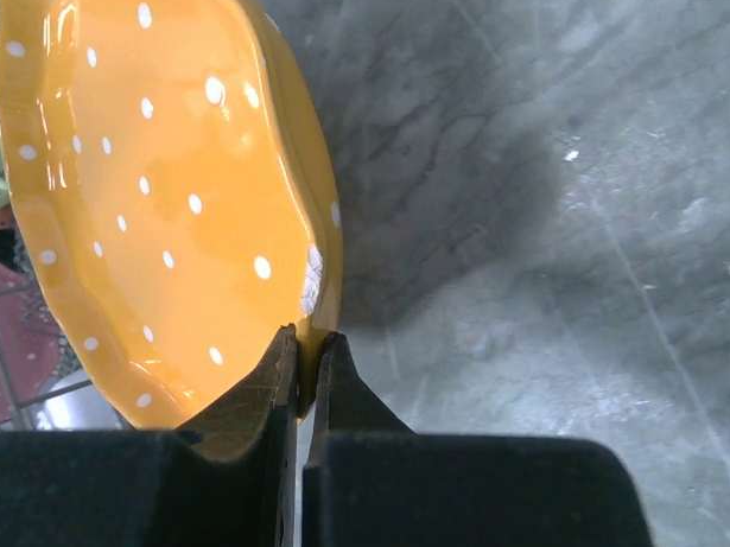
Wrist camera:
> Looking at this photo, what's the depth of the point at (12, 190)?
0.226 m
> Looking at this photo, what's the depth of the point at (165, 169)?
0.176 m
> Looking at this photo, what's the depth of the point at (134, 334)?
0.224 m
